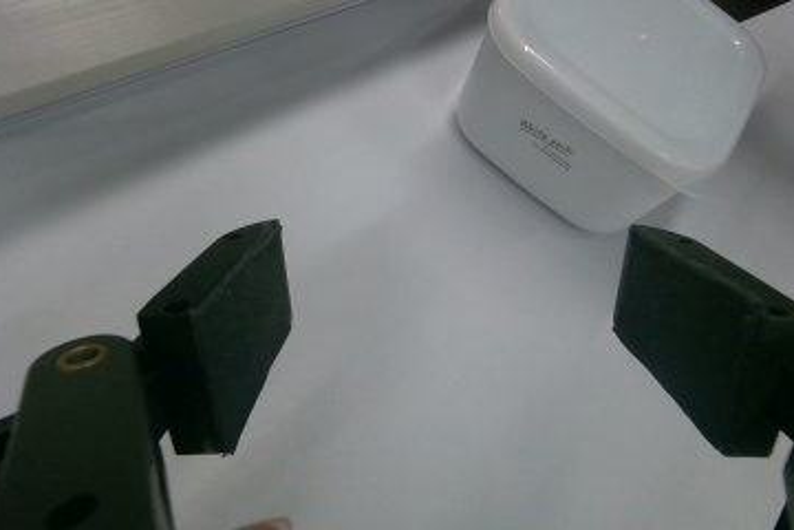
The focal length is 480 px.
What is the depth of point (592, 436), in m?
0.189
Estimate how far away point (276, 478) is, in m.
0.152
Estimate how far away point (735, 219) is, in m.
0.273
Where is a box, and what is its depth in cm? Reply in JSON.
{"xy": [603, 113], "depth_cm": 17.7}
